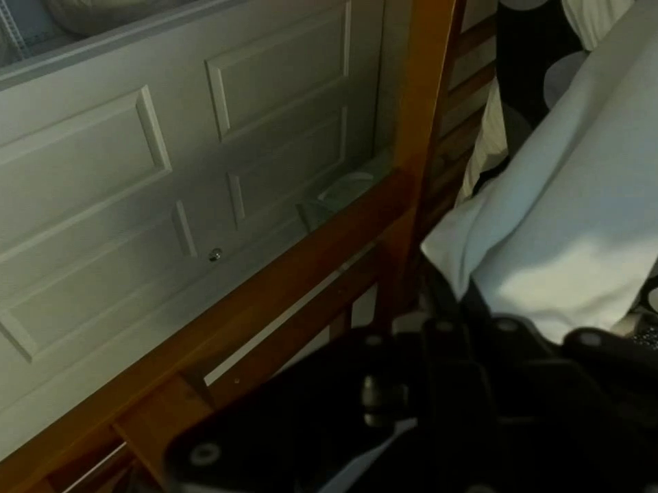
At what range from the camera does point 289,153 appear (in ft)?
5.760

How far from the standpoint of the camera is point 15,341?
139.0 cm

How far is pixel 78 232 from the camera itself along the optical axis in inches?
52.19

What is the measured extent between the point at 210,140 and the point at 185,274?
483 millimetres

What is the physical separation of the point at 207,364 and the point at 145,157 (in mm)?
843

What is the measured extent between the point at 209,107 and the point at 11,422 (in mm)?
1111

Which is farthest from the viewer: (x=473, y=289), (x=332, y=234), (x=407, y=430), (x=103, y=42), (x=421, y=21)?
(x=103, y=42)

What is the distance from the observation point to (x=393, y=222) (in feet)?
3.180

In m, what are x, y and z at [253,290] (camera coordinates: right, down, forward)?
(-0.104, 0.061, 0.702)

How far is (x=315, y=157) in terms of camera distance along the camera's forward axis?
73.73 inches

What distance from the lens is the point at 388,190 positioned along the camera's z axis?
0.850 metres

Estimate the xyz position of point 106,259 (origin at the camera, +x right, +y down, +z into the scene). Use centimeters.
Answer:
(-62.0, 3.8, 143.8)

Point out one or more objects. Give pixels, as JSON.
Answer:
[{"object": "case", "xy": [602, 192]}]

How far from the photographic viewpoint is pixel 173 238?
5.168 feet

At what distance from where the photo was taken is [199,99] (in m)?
1.381

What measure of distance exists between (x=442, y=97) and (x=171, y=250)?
3.636 feet

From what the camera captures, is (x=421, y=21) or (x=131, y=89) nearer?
(x=421, y=21)

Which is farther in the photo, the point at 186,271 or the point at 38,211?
the point at 186,271
